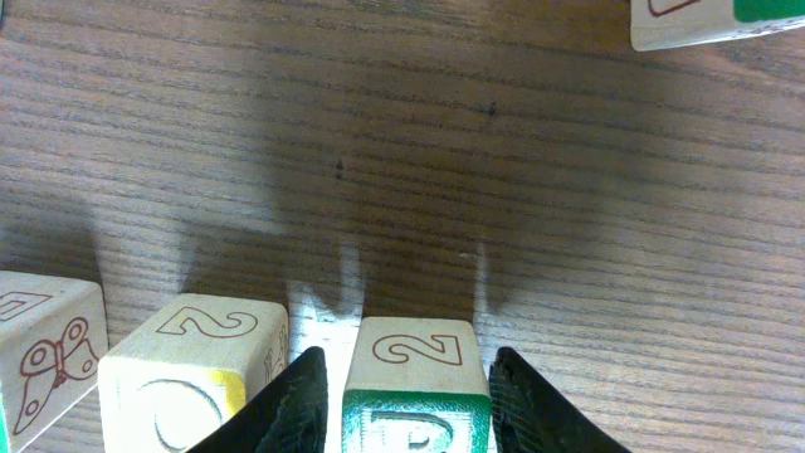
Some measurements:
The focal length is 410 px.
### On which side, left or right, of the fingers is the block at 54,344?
Left.

